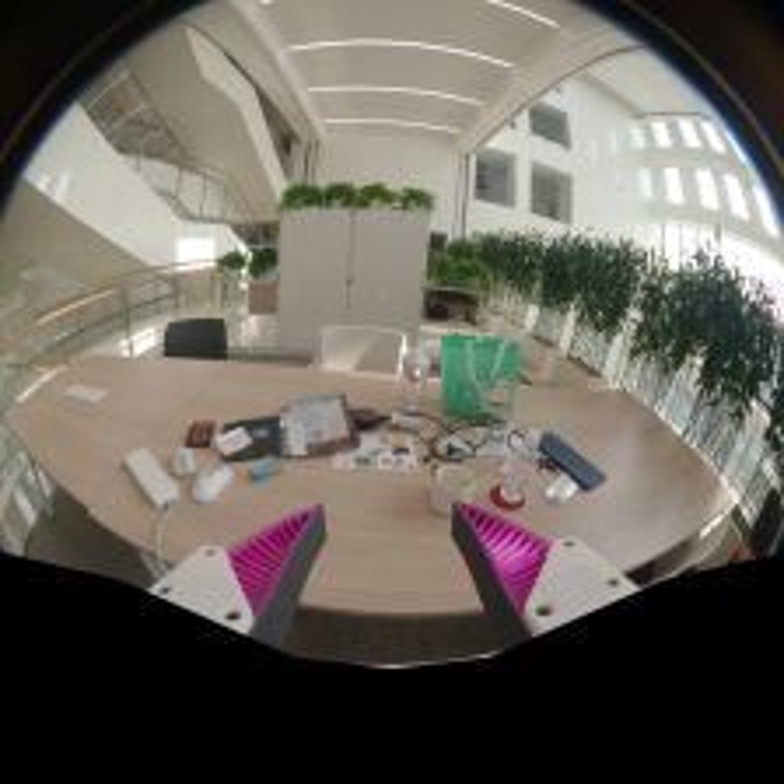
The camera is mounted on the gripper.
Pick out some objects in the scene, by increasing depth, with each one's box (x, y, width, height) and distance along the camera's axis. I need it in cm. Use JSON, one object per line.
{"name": "white power strip", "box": [126, 448, 52, 60], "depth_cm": 48.8}
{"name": "white computer mouse", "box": [192, 466, 42, 38], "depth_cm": 54.6}
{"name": "clear drinking glass", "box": [500, 448, 42, 56], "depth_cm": 60.0}
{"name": "beige mug", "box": [430, 466, 46, 48], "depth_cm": 63.4}
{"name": "teal marker", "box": [248, 462, 36, 21], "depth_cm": 64.1}
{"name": "sticker sheet", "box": [332, 434, 88, 38], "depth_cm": 78.9}
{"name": "clear plastic bottle", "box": [399, 346, 31, 67], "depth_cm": 90.0}
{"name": "green tote bag", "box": [441, 336, 81, 84], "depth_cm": 92.3}
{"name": "white chair", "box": [315, 326, 91, 48], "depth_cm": 134.9}
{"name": "black chair", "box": [164, 318, 64, 42], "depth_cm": 153.1}

